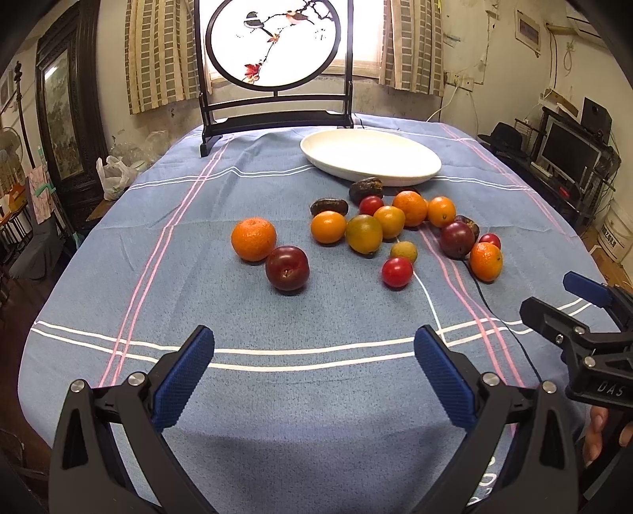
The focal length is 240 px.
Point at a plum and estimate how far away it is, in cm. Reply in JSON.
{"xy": [287, 267], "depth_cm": 19.7}
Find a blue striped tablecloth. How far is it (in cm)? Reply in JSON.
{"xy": [300, 378], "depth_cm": 15.8}
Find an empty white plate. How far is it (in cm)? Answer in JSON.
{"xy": [370, 162], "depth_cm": 40.8}
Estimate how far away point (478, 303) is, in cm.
19.7
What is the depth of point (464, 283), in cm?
21.8
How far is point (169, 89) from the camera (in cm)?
79.2
